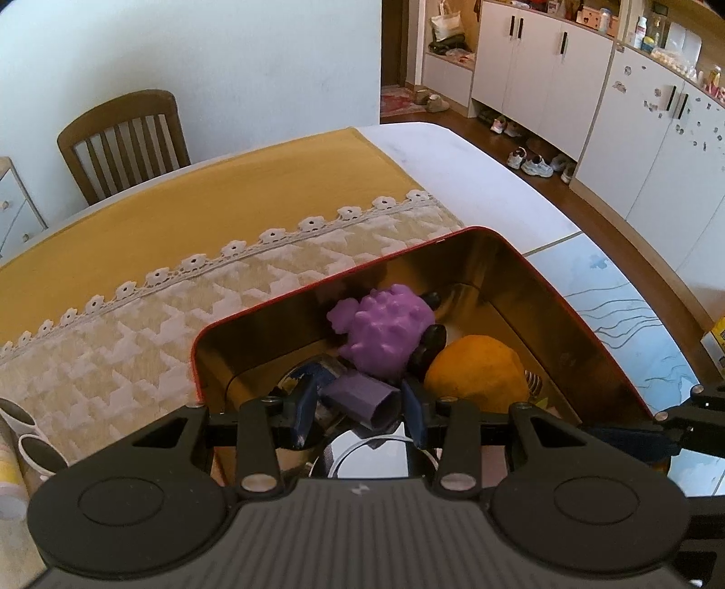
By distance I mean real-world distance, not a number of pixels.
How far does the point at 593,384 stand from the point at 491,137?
2.310 meters

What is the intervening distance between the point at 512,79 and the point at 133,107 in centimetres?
204.2

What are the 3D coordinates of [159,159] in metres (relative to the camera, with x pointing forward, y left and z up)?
(0.779, 0.565, 0.402)

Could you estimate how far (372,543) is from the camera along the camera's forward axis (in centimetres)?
4.5

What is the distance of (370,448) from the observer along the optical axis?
133mm

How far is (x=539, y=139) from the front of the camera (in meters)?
1.746

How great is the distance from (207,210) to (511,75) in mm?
2164

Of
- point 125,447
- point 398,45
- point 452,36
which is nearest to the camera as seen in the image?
point 125,447

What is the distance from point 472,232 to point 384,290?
0.062 meters

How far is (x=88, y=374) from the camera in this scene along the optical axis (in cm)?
19.1

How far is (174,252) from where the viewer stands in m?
0.263

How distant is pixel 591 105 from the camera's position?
123.6 centimetres

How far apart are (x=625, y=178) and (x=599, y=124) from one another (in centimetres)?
31.0

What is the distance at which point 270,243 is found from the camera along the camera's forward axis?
0.265 metres

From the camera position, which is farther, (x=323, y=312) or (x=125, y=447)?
(x=323, y=312)

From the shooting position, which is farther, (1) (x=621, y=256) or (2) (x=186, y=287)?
(1) (x=621, y=256)

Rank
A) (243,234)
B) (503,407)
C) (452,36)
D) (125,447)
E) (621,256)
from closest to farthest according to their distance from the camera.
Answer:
(125,447) → (503,407) → (243,234) → (621,256) → (452,36)

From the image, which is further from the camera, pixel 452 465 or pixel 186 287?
pixel 186 287

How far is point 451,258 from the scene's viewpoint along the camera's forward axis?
20.0cm

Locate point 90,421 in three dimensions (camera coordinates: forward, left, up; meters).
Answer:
(0.170, 0.187, -0.084)

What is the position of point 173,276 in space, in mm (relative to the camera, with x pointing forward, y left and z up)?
(246, 151, 20)

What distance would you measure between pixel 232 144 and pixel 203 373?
103.2cm

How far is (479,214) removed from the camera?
0.297 meters
